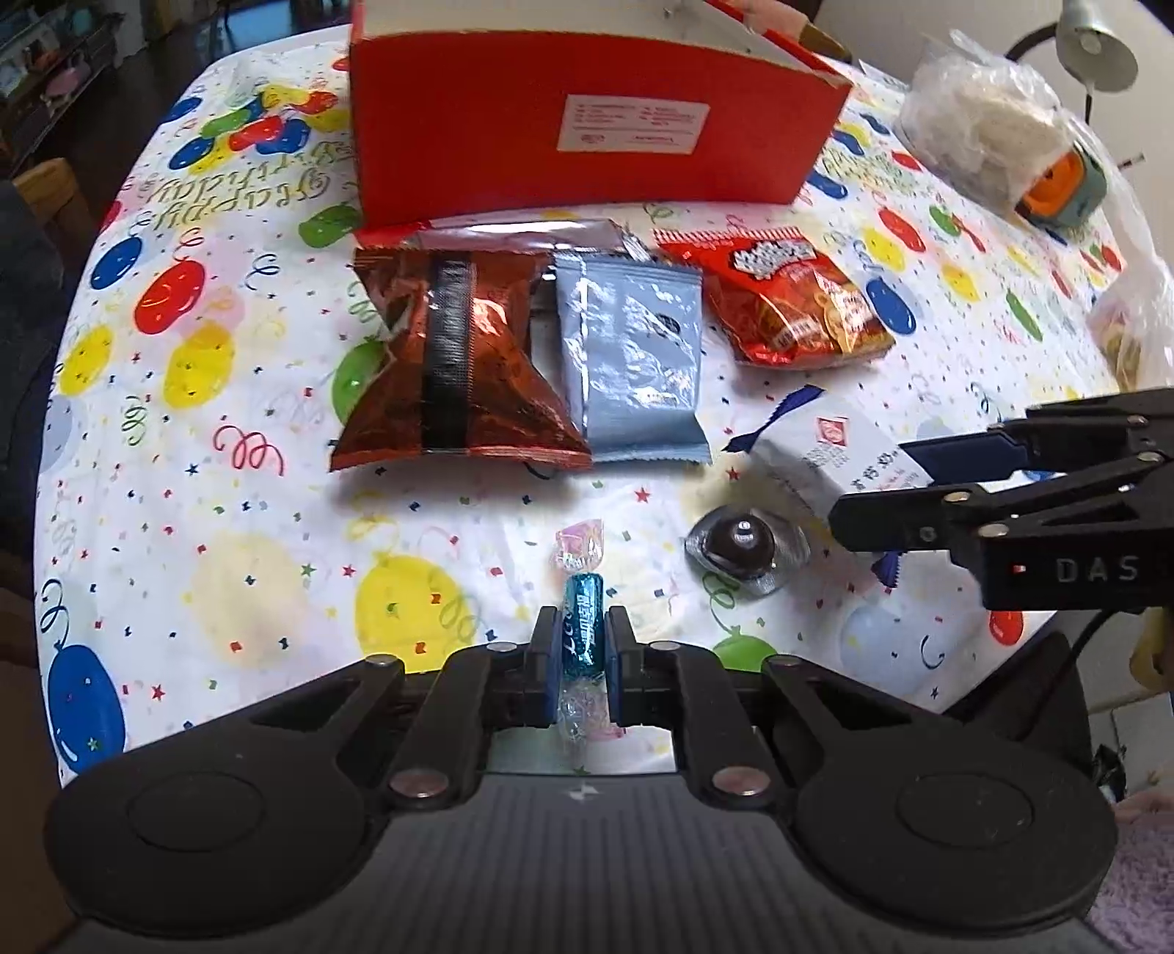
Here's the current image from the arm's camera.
If the photo were flipped upside down, which of the light blue packet at x=631, y=368 or the small blue wrapped candy at x=582, y=635 would end up nearer the top edge?
a: the small blue wrapped candy
b: the light blue packet
a
Going by the picture, should the balloon-print cloth at x=219, y=478 be shifted right or left to make it more off-centre?
a: right
b: left
b
